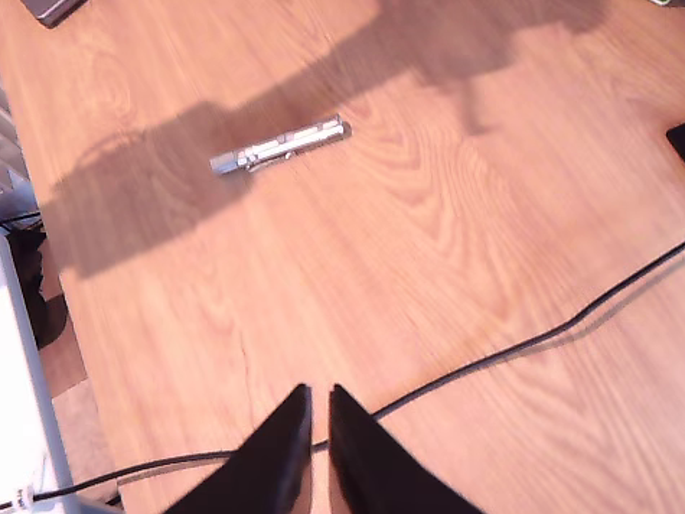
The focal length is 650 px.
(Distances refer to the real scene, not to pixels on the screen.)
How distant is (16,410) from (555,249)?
405mm

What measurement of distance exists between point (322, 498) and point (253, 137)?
0.29 meters

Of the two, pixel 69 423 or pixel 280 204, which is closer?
pixel 280 204

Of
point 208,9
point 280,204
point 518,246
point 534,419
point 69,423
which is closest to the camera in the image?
point 534,419

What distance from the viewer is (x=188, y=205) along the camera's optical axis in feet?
1.73

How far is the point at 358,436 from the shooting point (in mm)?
105

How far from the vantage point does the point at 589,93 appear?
48.3 centimetres

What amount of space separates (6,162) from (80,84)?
845mm

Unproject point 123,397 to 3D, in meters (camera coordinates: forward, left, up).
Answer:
(0.471, 0.160, -0.103)

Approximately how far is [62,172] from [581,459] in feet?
1.55

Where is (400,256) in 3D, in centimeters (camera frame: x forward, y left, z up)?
(46.6, -4.1, 0.0)

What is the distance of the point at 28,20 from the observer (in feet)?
2.20

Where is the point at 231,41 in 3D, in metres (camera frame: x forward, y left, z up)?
(0.589, 0.100, 0.194)

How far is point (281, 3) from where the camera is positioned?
1.943 feet

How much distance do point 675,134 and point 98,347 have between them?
17.14 inches

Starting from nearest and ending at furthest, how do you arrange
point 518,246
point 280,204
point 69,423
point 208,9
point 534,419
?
1. point 534,419
2. point 518,246
3. point 280,204
4. point 208,9
5. point 69,423

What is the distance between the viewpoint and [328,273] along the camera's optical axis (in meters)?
0.47

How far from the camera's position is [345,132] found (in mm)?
519

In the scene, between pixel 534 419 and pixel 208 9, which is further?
pixel 208 9

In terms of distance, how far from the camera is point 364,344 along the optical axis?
44.5 cm

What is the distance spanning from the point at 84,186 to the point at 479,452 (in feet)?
1.28

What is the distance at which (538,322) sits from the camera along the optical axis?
1.394ft

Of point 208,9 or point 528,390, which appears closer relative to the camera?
point 528,390
